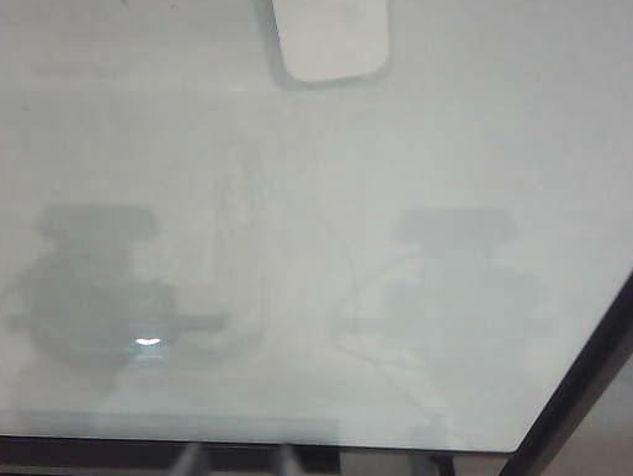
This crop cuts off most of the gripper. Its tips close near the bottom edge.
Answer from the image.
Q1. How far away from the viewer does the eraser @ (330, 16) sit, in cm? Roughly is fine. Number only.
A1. 33

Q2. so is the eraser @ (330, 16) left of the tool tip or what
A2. No.

